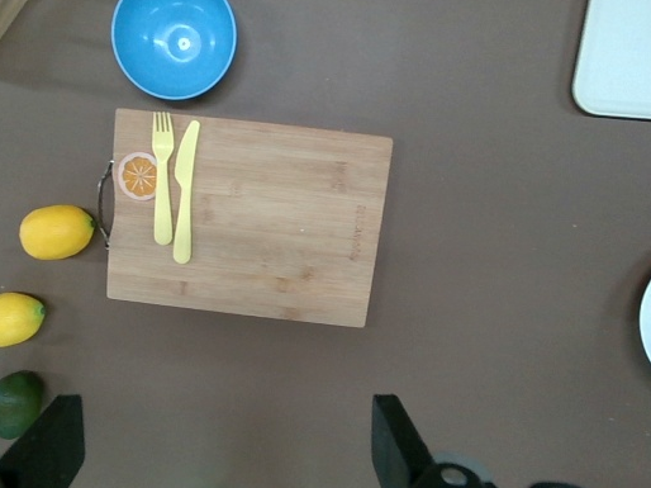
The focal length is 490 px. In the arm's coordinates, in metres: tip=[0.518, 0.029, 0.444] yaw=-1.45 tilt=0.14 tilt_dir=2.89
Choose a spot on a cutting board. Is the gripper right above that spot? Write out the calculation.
Cutting board: pixel (288, 195)
Going straight down, the gripper lands at: (269, 193)
Error right in the image: about 0.023 m
Error up in the image: about -0.003 m
Image right, in the arm's axes = (cos(yaw), sin(yaw)) = (cos(-1.45), sin(-1.45)) = (0.121, -0.993)
Image up, in the arm's axes = (-sin(yaw), cos(yaw)) = (0.993, 0.121)
Move = error right * image right + error up * image up = 0.023 * (0.121, -0.993) + (-0.003) * (0.993, 0.121) = (0.000, -0.023) m
New position = tip + move = (0.518, 0.029) + (0.000, -0.023) = (0.518, 0.006) m
Distance to move = sqrt(0.000^2 + (-0.023)^2) = 0.023 m
Lined up (within 0.02 m)? 0.023 >= 0.02, so no
